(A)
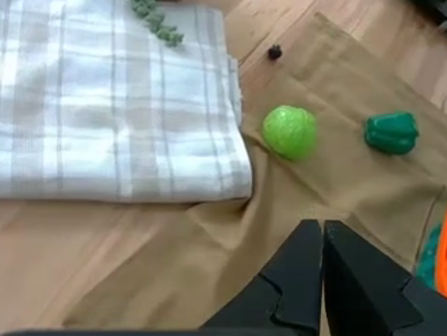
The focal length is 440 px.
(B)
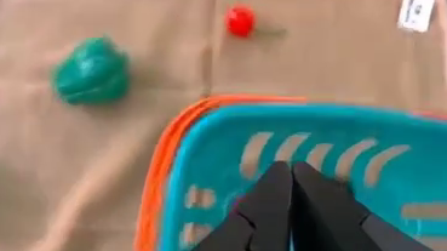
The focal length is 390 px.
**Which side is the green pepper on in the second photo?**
Left

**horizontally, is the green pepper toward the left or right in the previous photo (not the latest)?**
Right

